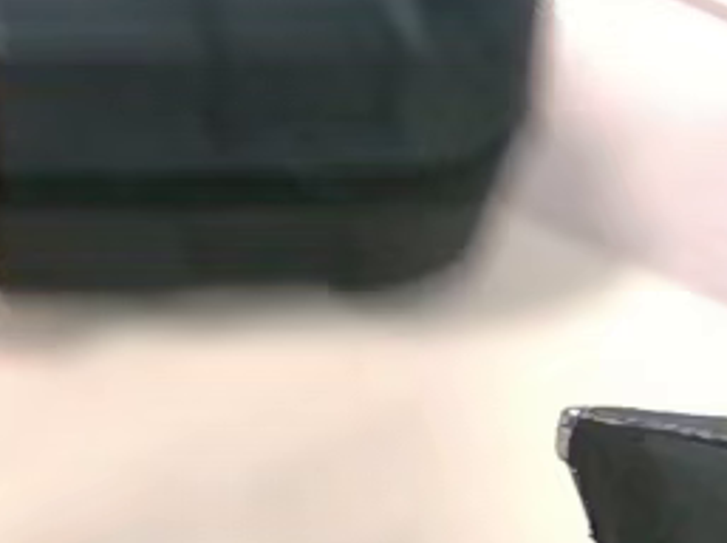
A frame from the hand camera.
In terms of distance to the camera, between point (272, 360) and point (623, 238) the larger belongs to point (623, 238).
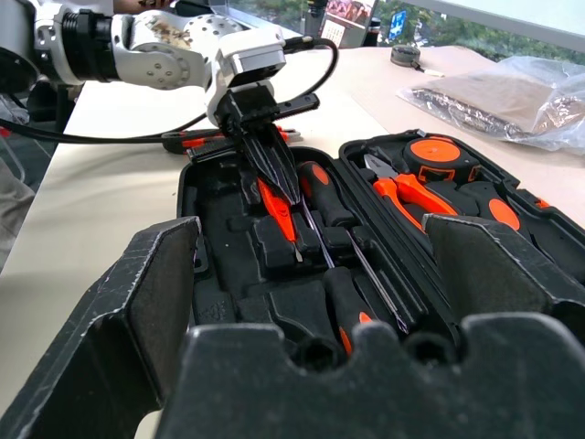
In terms of distance to the camera, between point (79, 168) and point (469, 227) the larger belongs to point (79, 168).
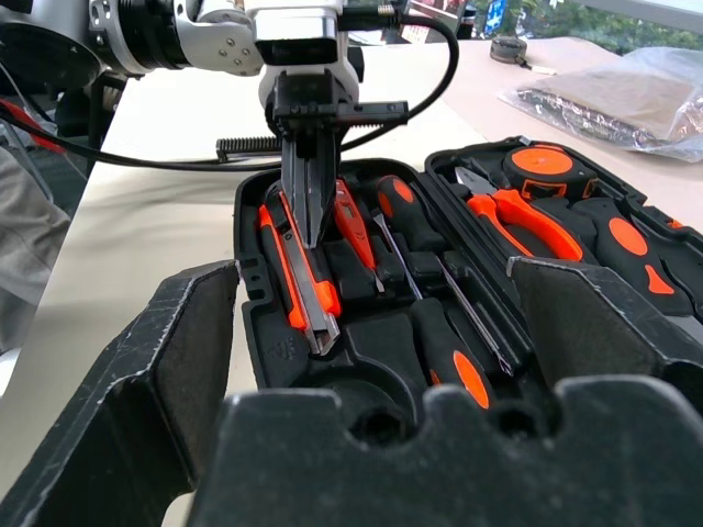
In terms of distance to the camera, between point (118, 69) and point (577, 100) the larger belongs to point (577, 100).
